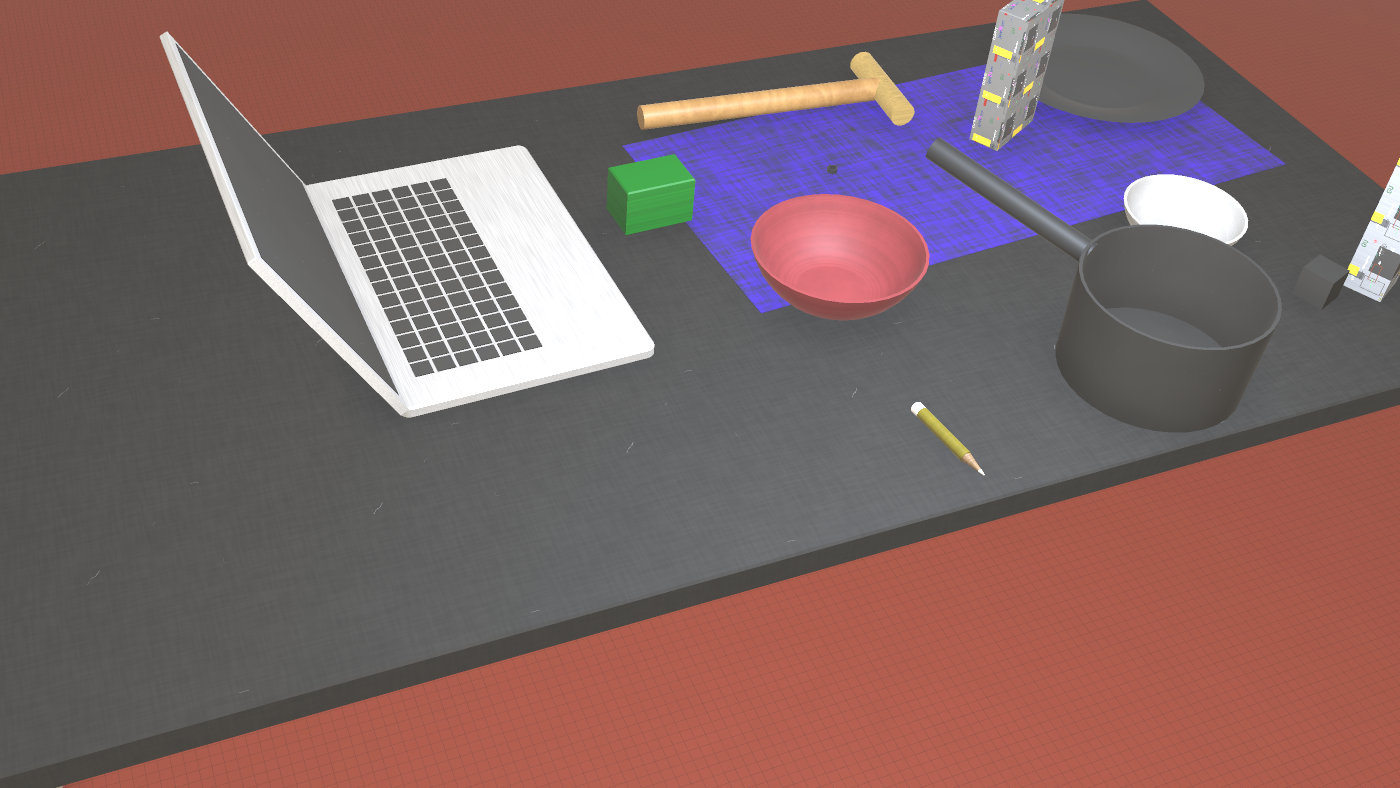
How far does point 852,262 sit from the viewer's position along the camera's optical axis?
4.526 ft

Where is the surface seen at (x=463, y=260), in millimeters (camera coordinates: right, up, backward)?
(-213, 120, -1329)

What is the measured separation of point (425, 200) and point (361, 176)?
74 mm

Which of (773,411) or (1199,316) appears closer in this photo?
(773,411)

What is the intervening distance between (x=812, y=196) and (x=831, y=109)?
9.88 inches

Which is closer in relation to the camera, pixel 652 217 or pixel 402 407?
pixel 402 407

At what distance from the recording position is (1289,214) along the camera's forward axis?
1505 millimetres

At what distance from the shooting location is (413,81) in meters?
2.762

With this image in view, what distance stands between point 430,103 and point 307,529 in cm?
174.5

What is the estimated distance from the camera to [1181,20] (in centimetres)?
317.0

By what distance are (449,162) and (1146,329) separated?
0.681 metres

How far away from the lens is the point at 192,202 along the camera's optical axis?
4.540 feet

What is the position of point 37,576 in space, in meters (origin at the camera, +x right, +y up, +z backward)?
(-0.472, -0.130, -1.048)

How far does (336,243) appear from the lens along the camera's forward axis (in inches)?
52.56

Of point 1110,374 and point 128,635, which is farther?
point 1110,374

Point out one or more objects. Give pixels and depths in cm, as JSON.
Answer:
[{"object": "block", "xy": [650, 194], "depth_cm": 137.4}, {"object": "plate", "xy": [1118, 72], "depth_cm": 168.5}]

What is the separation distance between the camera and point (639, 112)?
5.002 ft

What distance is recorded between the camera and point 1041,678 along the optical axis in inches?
72.62
